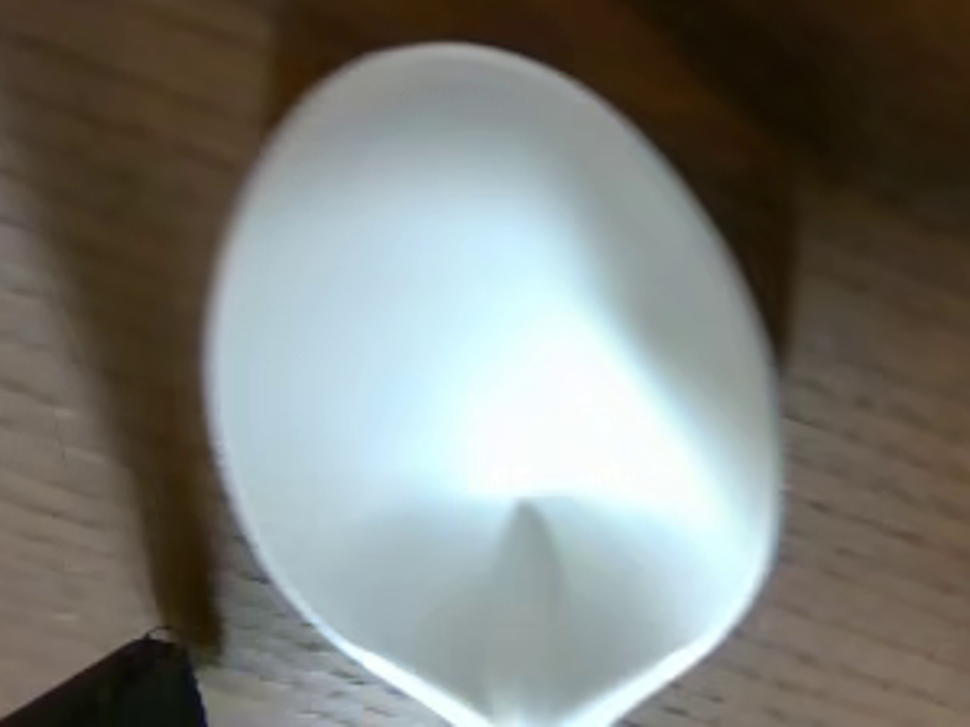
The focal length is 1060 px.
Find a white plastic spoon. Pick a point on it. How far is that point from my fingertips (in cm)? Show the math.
Where the fingertips would meet: pixel (567, 699), depth ≈ 9.5 cm
White plastic spoon: pixel (488, 361), depth ≈ 7.2 cm
Ahead = object depth − fingertip depth = 7.2 − 9.5 = -2.3 cm
Right of the fingertips ≈ -0.5 cm
Down from the fingertips ≈ -3.1 cm
Distance = √(ahead² + right² + down²) = √((-2.3)² + (-0.5)² + (-3.1)²) = 3.9 cm
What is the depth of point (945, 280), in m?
0.08
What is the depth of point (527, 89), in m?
0.06
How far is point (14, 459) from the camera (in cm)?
8.7
